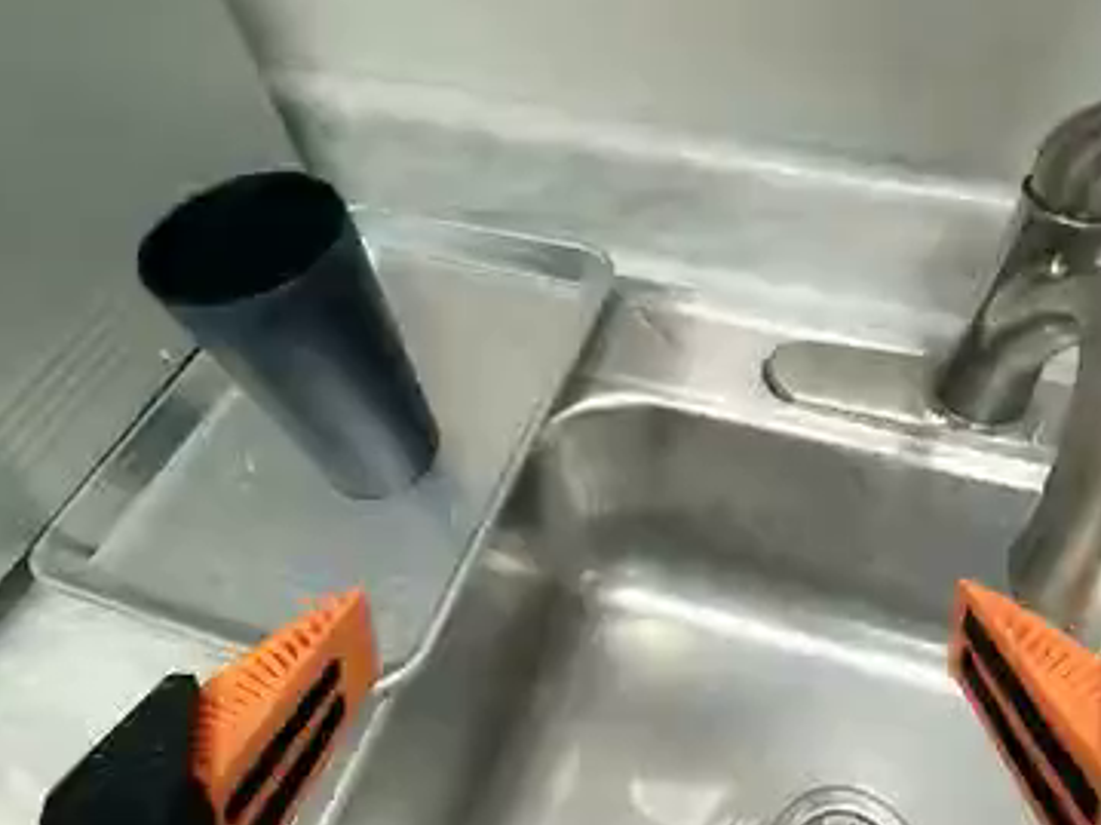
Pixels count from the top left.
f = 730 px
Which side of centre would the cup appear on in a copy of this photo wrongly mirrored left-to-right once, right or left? right
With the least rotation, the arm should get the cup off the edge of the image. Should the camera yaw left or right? right
